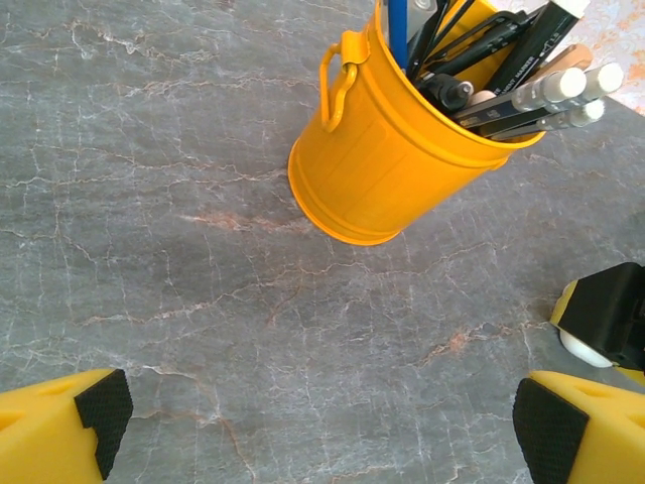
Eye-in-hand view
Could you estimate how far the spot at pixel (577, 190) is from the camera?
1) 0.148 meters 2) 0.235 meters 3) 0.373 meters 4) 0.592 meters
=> 3
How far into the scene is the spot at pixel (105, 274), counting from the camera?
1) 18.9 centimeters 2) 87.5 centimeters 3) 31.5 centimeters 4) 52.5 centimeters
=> 1
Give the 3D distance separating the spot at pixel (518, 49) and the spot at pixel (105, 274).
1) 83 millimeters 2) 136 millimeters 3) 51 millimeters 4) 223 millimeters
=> 4
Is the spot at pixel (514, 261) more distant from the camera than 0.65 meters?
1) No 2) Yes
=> 1
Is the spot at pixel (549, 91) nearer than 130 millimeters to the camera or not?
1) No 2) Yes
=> 2
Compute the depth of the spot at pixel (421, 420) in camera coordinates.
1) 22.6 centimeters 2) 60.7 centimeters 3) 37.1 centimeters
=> 1
